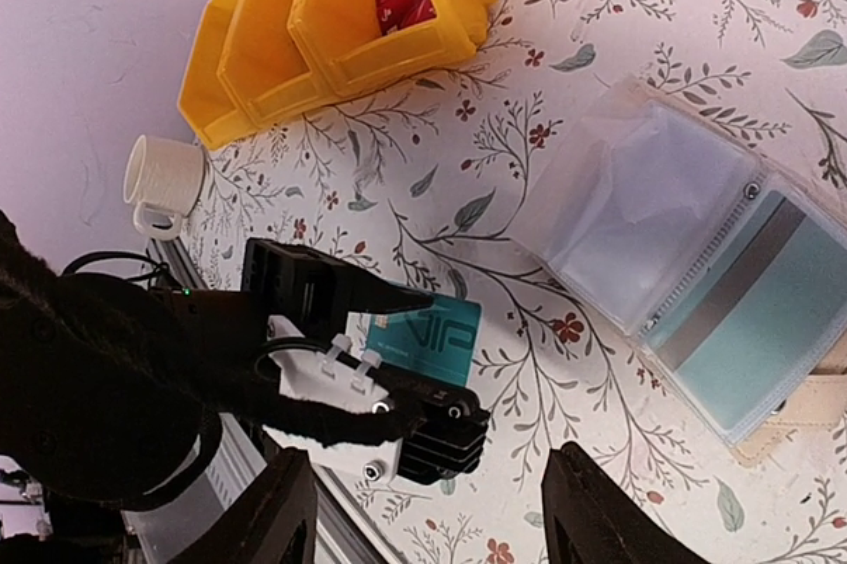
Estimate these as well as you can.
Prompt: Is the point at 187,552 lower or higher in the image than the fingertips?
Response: lower

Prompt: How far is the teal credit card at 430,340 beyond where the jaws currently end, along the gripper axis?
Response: 15.8 centimeters

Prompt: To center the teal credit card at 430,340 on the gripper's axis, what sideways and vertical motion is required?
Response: right 0.4 centimeters, down 9.1 centimeters

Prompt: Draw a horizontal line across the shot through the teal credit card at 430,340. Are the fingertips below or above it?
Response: below

